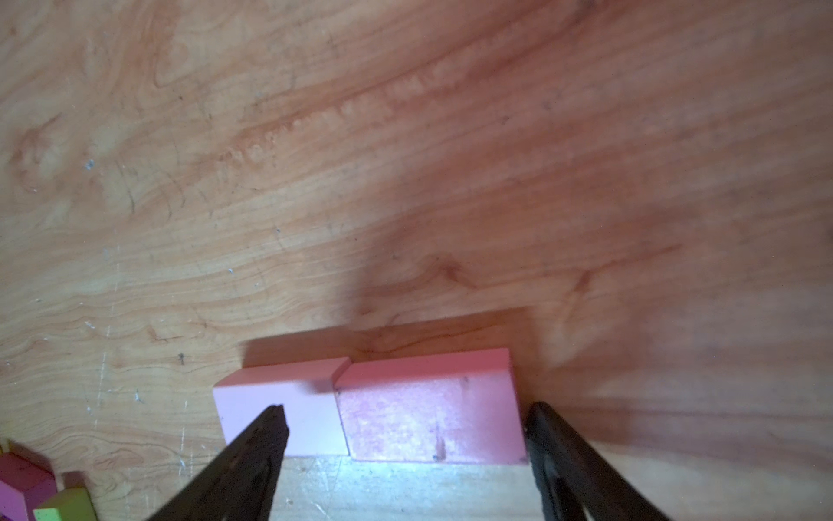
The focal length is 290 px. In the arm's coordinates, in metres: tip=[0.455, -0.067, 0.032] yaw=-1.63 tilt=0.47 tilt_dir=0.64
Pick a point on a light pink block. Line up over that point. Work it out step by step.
Light pink block: at (432, 407)
Going straight down, the gripper lands at: (410, 422)
Offset right in the image ≈ 0.009 m
Offset up in the image ≈ 0.008 m
Image right, in the arm's axes = (cos(yaw), sin(yaw)) = (cos(-1.63), sin(-1.63)) = (-0.059, -0.998)
Image up, in the arm's axes = (-sin(yaw), cos(yaw)) = (0.998, -0.059)
Move = offset right * image right + offset up * image up = 0.009 * (-0.059, -0.998) + 0.008 * (0.998, -0.059) = (0.007, -0.009) m
Goal = tip + move = (0.455, -0.067) + (0.007, -0.009) = (0.462, -0.076) m
Length of the move = sqrt(0.007^2 + (-0.009)^2) = 0.011 m
Already lined up (within 0.02 m)? 0.011 < 0.02, so yes
